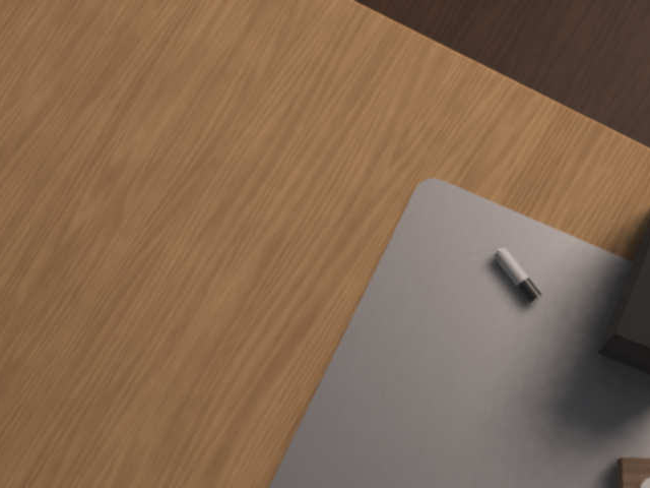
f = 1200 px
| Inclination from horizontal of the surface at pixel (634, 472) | 0 deg |
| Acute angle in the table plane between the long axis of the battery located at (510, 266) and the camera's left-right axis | 55 deg |
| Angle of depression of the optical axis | 75 deg |
